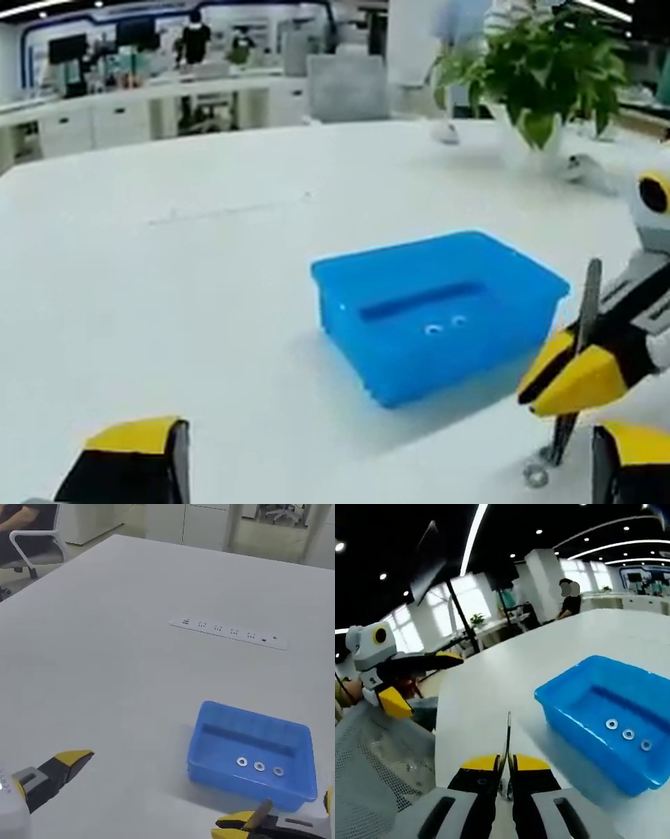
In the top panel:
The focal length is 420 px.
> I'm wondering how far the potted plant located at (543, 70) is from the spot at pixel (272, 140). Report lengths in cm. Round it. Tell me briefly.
Straight-line distance, the spot at pixel (272, 140) to the potted plant located at (543, 70): 63 centimeters.
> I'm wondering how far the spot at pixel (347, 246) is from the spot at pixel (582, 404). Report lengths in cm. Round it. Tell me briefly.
Straight-line distance, the spot at pixel (582, 404) to the spot at pixel (347, 246): 32 centimeters.
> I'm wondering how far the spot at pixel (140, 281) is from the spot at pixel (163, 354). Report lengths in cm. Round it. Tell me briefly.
Straight-line distance, the spot at pixel (163, 354) to the spot at pixel (140, 281): 13 centimeters.
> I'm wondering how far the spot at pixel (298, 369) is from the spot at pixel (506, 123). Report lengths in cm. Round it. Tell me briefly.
Straight-line distance, the spot at pixel (506, 123) to the spot at pixel (298, 369): 65 centimeters.
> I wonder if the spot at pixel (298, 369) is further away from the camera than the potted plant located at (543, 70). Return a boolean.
false
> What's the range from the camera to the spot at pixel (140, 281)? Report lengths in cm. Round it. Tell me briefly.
Measured from the camera, the spot at pixel (140, 281) is 40 centimeters away.
